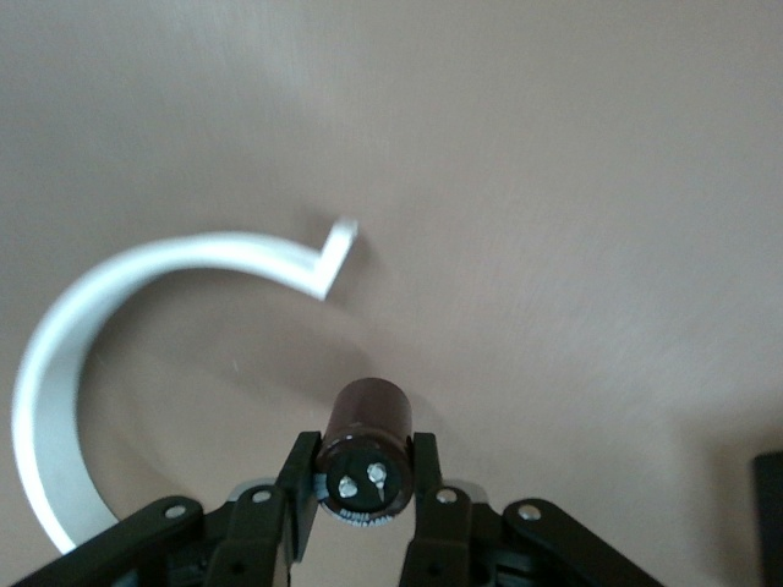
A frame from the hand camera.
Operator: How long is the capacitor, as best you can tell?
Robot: Roughly 4.9 centimetres.
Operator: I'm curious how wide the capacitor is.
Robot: Roughly 2.5 centimetres.
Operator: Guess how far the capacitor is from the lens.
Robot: Roughly 13.1 centimetres.
